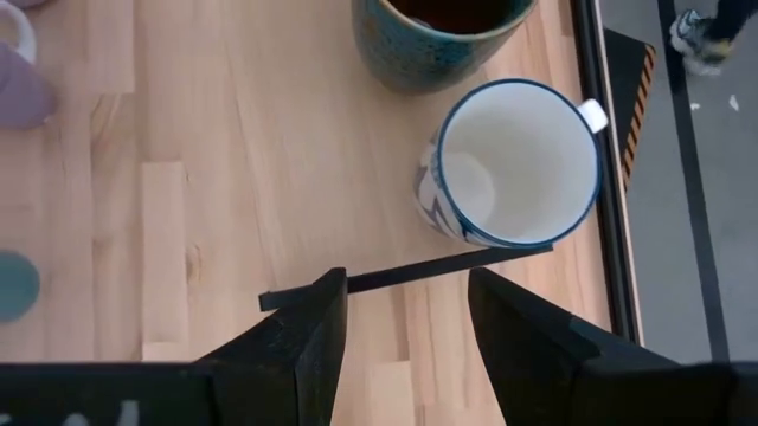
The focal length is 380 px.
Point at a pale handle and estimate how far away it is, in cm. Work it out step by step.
Location: (590, 110)
Edge pixels: (586, 102), (602, 128)
Apparent span = sqrt((602 - 586)^2 + (128 - 102)^2) = 31 px
Real span ≈ 1.7 cm
Depth = focal length * real span / apparent span = 380 * 1.7 / 31 = 20.8 cm
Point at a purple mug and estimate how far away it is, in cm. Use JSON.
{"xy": [27, 99], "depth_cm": 36.0}
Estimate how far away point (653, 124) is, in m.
1.40
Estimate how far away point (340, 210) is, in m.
0.28
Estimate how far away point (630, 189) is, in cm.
135.5
